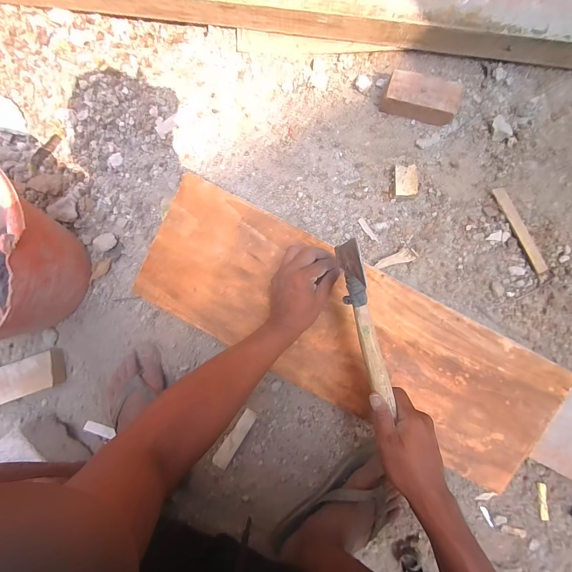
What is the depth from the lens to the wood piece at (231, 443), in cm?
50.2
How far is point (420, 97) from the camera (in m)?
0.497
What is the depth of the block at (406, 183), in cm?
52.0
